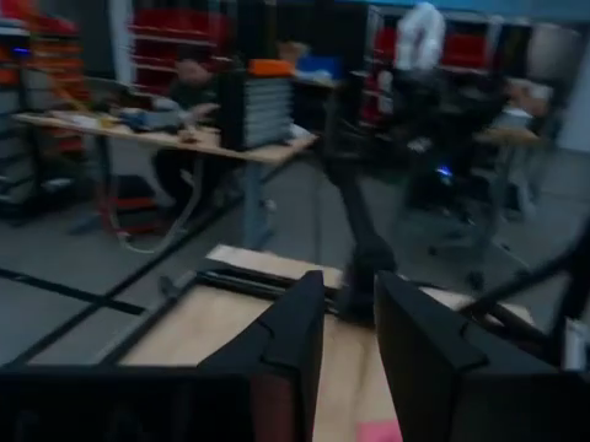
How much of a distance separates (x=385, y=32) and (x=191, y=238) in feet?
10.083

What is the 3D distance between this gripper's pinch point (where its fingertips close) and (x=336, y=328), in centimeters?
71.4

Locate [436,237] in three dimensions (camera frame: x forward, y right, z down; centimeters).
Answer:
(321.9, 117.3, 13.7)

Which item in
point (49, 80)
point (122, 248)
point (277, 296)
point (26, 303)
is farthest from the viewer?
point (49, 80)

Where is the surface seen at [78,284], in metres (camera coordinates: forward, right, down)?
(2.619, -1.389, 0.408)

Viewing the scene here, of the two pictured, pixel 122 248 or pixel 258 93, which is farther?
pixel 122 248

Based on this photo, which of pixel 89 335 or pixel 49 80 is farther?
pixel 49 80

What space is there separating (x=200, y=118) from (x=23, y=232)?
167.2 centimetres

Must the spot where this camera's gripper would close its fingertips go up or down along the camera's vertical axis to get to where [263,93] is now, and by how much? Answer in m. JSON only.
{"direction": "up", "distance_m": 0.764}

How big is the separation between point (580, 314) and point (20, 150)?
4.150 m

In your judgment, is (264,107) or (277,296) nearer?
(277,296)

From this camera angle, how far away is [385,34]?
14.294 ft

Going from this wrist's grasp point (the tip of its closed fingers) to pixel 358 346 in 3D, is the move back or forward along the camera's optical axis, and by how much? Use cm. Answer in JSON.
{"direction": "forward", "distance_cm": 63.8}

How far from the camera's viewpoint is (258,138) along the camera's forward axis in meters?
2.418

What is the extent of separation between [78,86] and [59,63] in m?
0.232

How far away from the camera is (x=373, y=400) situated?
633 mm

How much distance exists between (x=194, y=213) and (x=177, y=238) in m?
0.276

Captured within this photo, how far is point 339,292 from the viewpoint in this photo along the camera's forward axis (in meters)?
0.828

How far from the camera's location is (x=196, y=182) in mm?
3269

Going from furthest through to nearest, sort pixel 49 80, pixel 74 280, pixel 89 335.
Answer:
pixel 49 80, pixel 74 280, pixel 89 335

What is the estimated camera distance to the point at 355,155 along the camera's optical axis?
76.3cm

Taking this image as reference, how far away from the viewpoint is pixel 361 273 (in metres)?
0.766

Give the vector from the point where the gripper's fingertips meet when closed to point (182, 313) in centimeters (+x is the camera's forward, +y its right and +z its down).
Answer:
(69.4, -23.9, 16.5)

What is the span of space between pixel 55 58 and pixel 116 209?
1395 mm

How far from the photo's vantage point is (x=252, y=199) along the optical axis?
2.927 meters

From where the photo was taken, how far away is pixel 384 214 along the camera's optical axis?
3.555 m

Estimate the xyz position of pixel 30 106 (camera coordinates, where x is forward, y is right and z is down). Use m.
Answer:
(3.400, -2.185, -0.950)
